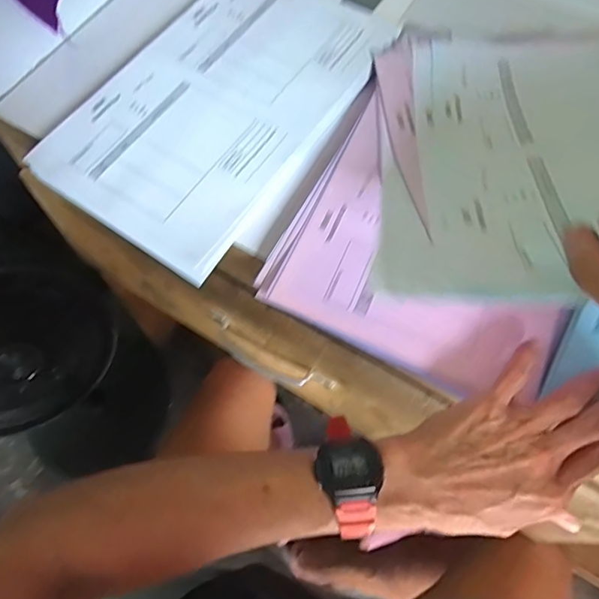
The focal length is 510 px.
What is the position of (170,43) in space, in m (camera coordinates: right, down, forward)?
(-0.141, -0.280, 0.534)

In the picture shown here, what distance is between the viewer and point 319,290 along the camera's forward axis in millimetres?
417

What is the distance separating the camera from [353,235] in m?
0.44

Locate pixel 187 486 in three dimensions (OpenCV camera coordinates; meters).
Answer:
(-0.067, 0.111, 0.301)

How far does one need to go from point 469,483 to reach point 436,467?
0.071 feet

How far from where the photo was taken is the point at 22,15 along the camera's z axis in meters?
0.49

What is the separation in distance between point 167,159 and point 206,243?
0.11 m

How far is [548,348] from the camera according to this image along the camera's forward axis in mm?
403

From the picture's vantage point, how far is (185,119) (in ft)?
1.62

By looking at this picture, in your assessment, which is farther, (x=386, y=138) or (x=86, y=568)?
(x=386, y=138)

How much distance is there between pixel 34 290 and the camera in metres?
0.71

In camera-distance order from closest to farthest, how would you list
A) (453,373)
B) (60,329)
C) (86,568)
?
(86,568)
(453,373)
(60,329)

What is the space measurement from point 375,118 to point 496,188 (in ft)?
0.49

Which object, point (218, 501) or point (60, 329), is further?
point (60, 329)

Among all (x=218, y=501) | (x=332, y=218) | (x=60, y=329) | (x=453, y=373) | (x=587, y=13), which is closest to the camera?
(x=218, y=501)

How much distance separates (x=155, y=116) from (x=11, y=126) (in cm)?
18.9

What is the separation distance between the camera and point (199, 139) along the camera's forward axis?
482 mm

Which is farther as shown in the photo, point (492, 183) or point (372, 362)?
point (372, 362)

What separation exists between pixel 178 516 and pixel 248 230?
25.3 centimetres

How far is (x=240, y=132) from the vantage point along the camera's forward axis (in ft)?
1.59

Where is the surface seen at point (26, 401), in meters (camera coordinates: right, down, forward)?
(-0.431, 0.162, 0.775)

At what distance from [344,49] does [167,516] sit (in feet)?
1.57

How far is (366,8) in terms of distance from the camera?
587mm
